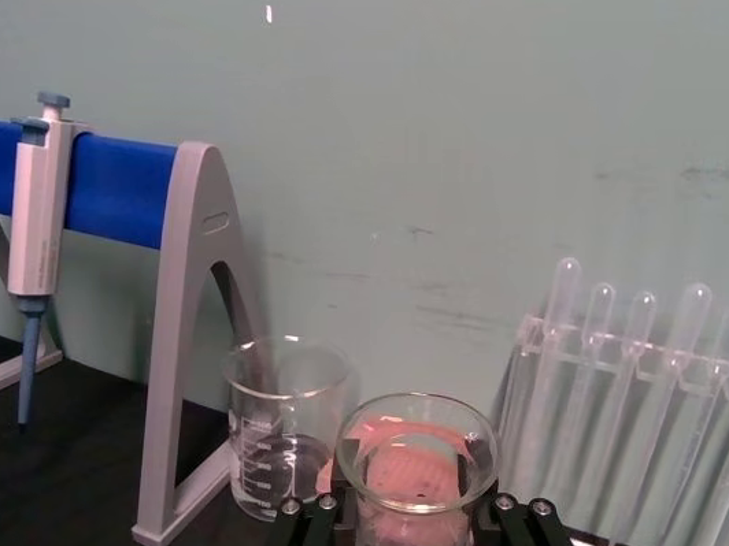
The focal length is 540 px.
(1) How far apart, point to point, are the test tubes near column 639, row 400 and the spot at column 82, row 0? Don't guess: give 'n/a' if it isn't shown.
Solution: 0.542m
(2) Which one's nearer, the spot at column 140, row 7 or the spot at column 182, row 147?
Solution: the spot at column 182, row 147
